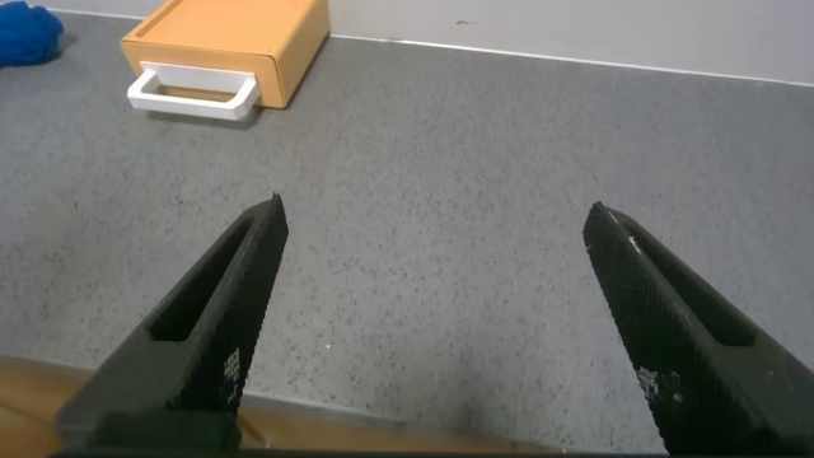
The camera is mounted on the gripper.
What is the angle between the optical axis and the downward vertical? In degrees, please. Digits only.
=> 39
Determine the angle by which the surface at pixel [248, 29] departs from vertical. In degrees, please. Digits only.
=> 89
